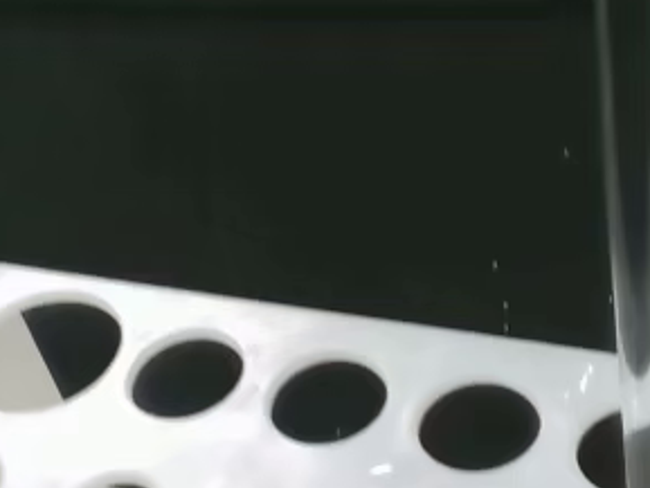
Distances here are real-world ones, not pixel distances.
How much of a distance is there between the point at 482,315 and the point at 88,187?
0.141 meters

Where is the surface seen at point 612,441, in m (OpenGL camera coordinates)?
(0.052, -0.036, -0.244)

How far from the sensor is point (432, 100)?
0.455 meters

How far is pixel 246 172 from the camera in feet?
1.454

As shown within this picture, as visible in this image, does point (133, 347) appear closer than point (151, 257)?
Yes

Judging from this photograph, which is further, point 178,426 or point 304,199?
point 304,199

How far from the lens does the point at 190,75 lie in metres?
0.484

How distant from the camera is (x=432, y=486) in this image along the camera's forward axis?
231 mm

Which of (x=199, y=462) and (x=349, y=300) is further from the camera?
(x=349, y=300)

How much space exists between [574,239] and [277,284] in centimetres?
8.8

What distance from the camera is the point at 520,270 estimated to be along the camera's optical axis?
0.394 meters

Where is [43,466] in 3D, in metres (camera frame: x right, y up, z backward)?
(-0.050, -0.040, -0.247)

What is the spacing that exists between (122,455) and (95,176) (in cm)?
21.8

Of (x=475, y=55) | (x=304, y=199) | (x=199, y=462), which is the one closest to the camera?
(x=199, y=462)

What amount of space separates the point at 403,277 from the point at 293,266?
3.4cm

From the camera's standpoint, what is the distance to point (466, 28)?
48.1 centimetres

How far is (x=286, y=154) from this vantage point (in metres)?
0.447

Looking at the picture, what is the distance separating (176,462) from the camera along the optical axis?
0.243 m

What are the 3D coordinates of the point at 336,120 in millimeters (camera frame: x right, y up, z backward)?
(4, 41, -455)

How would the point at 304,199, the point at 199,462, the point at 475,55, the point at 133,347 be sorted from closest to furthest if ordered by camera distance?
the point at 199,462 < the point at 133,347 < the point at 304,199 < the point at 475,55

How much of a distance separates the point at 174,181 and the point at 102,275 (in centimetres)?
4.4

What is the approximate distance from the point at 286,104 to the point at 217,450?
237 millimetres

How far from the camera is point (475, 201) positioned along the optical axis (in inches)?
16.42
